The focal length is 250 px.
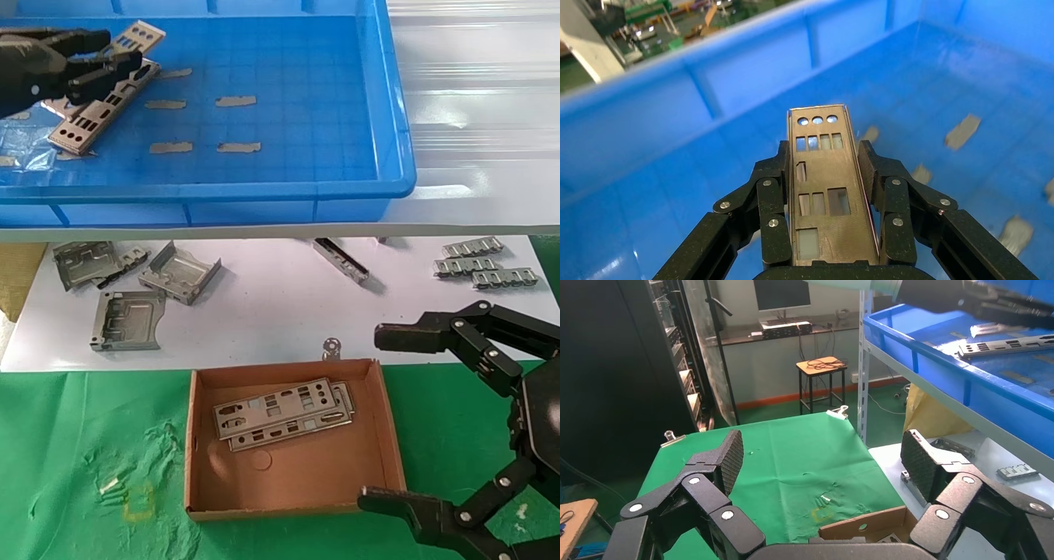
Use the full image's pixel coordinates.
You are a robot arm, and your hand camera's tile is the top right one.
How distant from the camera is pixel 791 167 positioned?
0.162 metres

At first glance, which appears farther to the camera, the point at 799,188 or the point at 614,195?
the point at 614,195

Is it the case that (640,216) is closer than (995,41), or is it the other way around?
(640,216)

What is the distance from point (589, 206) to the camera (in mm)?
191

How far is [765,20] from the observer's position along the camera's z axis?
0.711 ft

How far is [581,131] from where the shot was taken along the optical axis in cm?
17.3

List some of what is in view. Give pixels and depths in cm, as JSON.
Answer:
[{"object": "plate", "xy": [822, 181], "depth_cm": 15.3}]

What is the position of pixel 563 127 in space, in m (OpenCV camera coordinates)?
(-0.161, -0.010, 0.166)

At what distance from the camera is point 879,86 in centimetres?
26.0

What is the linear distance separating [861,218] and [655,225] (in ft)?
0.471

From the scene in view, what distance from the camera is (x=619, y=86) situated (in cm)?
17.5

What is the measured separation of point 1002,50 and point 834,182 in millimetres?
278

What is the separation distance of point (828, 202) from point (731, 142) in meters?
0.117

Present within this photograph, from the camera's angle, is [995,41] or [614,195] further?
[995,41]

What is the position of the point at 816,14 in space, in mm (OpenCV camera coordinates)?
(9, -124, 241)

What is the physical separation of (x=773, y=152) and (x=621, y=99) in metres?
0.116

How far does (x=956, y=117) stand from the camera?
22.5 cm

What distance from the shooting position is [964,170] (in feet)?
0.619
